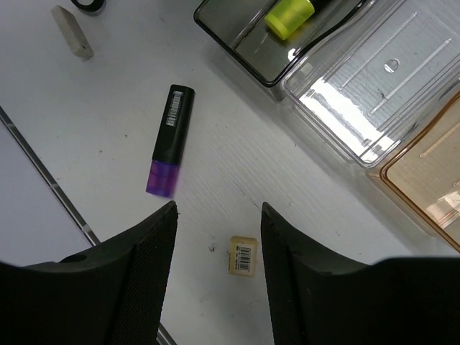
- Out of the purple highlighter and the tan-orange box, which one is the farther away?
- Between the tan-orange box and the purple highlighter, the one that lies farther from the camera is the purple highlighter.
- Quick check: how far is the grey block at (72, 31) from the tan cube at (243, 254)?
- The actual distance between the grey block and the tan cube is close to 0.276 m.
- Planning a pinch grasp: is the tan cube narrower than the 0.051 m finger gap? Write 1 for yes and 0 for no.
- 1
- Let's figure out how wide the purple highlighter is.
- Measured across, the purple highlighter comes to 0.027 m.
- Please, the length of the tan cube?
- At full length, the tan cube measures close to 0.034 m.
- What is the real-world size of the purple highlighter at its longest?
- Physically, the purple highlighter is about 0.104 m in length.
